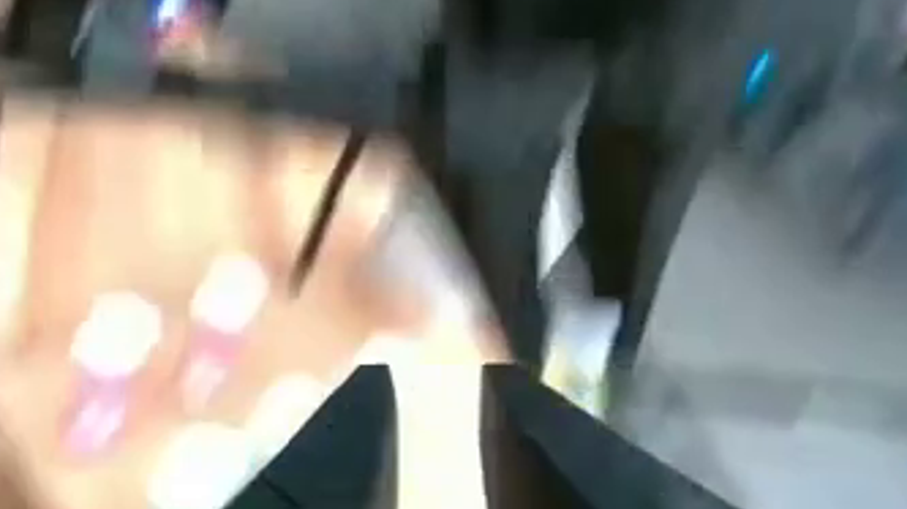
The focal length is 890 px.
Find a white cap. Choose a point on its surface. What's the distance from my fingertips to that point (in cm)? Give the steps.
Where the fingertips would meet: pixel (453, 411), depth ≈ 10.9 cm
White cap: pixel (118, 336), depth ≈ 33.3 cm
Ahead = object depth - fingertip depth = 33.3 - 10.9 = 22.4 cm
Right of the fingertips ≈ -10.4 cm
Down from the fingertips ≈ 1.0 cm
Straight-line distance = √(ahead² + right² + down²) = √(22.4² + (-10.4)² + 1.0²) = 24.7 cm
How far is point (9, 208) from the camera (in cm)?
50.0
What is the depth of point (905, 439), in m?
2.309
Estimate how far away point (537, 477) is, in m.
0.083
